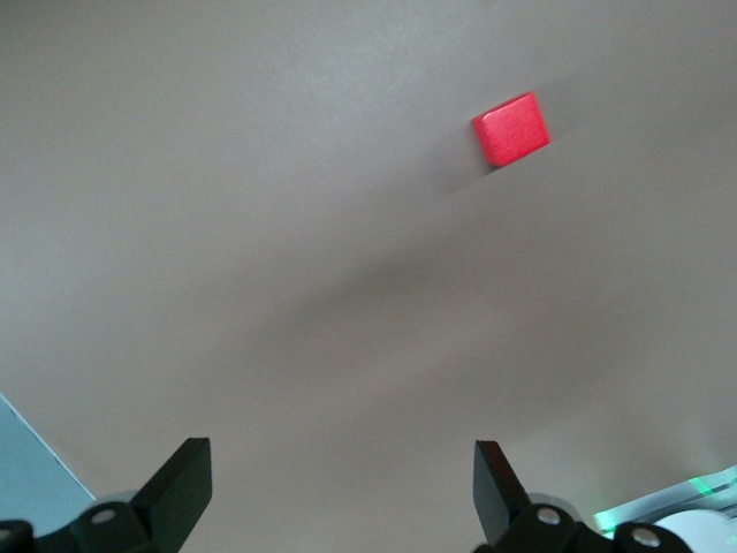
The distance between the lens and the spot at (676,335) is 0.52 m.
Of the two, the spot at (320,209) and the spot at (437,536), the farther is the spot at (437,536).
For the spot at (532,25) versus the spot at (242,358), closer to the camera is the spot at (532,25).
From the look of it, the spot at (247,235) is 0.47 m from the camera.
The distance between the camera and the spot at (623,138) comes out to 0.45 m.
